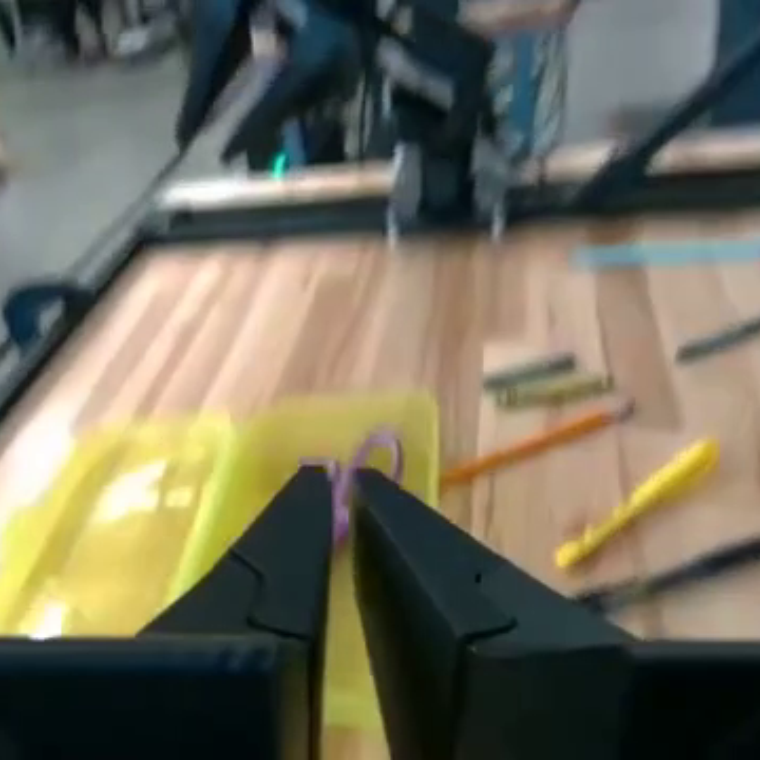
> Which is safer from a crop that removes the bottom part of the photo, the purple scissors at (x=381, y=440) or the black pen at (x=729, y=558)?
The purple scissors
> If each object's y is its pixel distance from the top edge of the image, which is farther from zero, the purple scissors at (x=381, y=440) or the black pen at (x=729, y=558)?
The black pen
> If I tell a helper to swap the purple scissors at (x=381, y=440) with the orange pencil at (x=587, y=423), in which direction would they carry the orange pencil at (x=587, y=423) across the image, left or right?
Left
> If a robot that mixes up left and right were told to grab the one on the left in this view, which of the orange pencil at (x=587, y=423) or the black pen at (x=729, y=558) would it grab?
The black pen
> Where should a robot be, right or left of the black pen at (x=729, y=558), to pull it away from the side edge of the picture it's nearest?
Left
